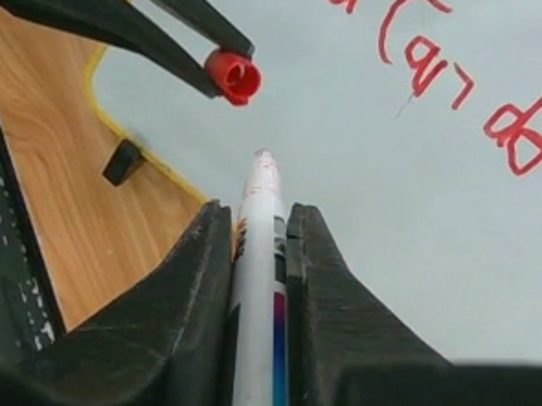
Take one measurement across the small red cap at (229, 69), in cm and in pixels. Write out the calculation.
True size ≈ 1.8 cm
Opposite edges: (213, 53), (254, 94)
Apparent size = √((254 − 213)² + (94 − 53)²) = 58 px
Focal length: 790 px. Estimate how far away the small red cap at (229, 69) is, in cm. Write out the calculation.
Distance = focal length × true size ÷ apparent size = 790 × 1.8 ÷ 58 = 24.5 cm
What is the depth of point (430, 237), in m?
0.427
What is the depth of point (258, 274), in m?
0.123
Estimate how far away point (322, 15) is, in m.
0.398
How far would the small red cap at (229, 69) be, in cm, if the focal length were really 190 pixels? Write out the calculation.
Distance = focal length × true size ÷ apparent size = 190 × 1.8 ÷ 58 = 5.9 cm
